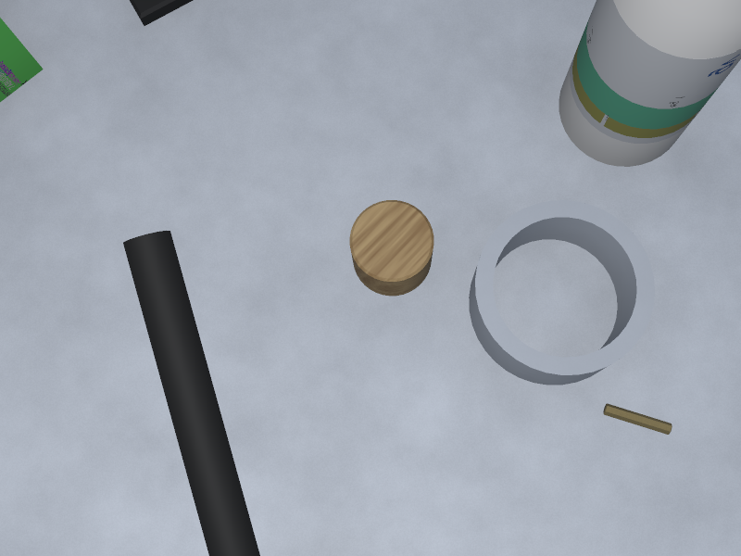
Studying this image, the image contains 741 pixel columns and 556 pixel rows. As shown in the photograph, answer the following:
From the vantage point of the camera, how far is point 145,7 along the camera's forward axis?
609 mm

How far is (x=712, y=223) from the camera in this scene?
1.919 ft

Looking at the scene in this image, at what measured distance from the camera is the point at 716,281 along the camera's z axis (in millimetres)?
578

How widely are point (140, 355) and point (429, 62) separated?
0.809ft

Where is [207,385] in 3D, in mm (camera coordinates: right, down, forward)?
(-73, 48, 445)

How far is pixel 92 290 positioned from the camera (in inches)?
23.09

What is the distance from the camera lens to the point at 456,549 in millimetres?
550

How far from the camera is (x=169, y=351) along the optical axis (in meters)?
0.440

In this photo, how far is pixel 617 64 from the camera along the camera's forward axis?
484mm

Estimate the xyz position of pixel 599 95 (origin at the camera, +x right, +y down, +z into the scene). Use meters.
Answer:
(0.120, -0.095, 0.524)

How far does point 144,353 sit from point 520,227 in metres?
0.226

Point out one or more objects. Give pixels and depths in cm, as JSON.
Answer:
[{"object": "cylinder", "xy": [392, 247], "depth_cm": 54.3}]

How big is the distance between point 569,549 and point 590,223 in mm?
179

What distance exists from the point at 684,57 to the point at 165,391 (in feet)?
0.904

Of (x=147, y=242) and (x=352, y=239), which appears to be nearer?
(x=147, y=242)

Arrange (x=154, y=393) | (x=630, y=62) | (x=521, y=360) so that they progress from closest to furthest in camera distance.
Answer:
(x=630, y=62)
(x=521, y=360)
(x=154, y=393)

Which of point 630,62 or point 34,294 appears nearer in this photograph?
point 630,62

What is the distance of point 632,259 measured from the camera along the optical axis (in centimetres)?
53.3
